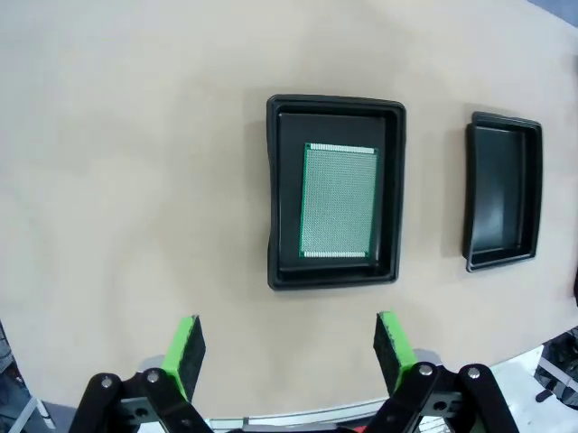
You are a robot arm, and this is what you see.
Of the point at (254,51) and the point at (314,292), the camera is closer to the point at (254,51).
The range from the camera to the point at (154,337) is 0.344 m.
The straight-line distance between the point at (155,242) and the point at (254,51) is 0.224 m.
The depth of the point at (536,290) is 0.416 m.
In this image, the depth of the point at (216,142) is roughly 0.315 m.
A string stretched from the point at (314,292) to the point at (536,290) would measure 0.383 m.
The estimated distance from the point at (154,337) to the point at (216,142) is 0.234 m.
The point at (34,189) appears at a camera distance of 0.292 m.
